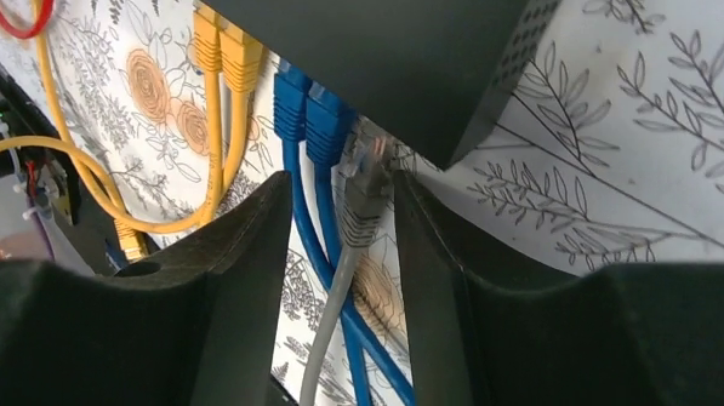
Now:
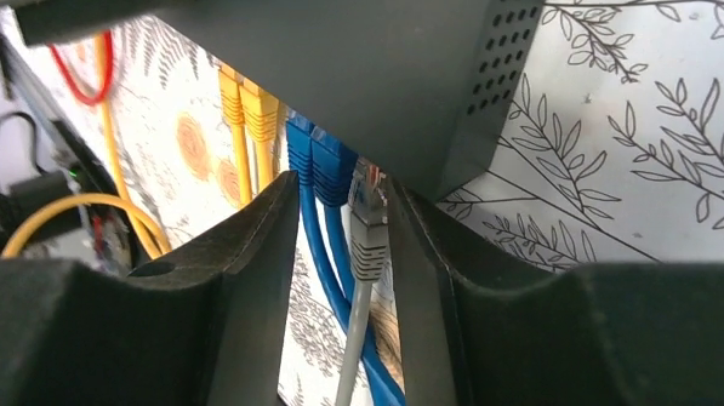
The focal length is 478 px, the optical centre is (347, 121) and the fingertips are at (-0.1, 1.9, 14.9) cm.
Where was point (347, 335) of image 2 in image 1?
[327, 291]
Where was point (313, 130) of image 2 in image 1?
[311, 88]
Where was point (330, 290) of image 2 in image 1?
[311, 247]
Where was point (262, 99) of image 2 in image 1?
[246, 48]
